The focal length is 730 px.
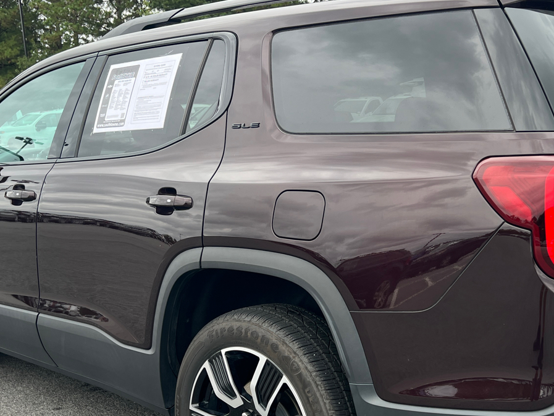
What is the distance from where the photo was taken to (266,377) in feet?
7.87

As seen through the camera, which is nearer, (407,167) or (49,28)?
(407,167)

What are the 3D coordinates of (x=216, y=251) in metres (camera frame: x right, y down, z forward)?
(-0.20, 0.15, 2.48)

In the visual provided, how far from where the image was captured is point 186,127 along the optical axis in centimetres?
282

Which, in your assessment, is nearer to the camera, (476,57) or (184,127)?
(476,57)

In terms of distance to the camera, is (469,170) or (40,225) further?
(40,225)

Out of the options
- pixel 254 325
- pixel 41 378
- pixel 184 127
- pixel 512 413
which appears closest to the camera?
pixel 512 413

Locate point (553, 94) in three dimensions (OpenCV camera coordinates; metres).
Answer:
(0.76, -0.31, 2.01)

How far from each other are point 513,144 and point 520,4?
483mm

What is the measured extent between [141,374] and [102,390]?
1453 millimetres

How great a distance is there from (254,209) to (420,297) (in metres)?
0.66

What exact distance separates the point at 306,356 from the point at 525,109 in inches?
38.4

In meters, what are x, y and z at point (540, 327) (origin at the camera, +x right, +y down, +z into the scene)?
(0.67, 0.31, 1.83)

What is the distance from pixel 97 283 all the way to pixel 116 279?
13 centimetres

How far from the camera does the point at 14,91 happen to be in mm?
3893

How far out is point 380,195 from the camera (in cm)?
210

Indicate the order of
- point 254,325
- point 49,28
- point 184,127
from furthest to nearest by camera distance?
point 49,28, point 184,127, point 254,325

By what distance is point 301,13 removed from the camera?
2651 mm

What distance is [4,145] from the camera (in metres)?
3.81

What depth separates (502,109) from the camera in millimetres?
2030

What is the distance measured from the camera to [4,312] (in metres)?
3.55

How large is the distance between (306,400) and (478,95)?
105 cm

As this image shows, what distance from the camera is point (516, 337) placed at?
1857mm
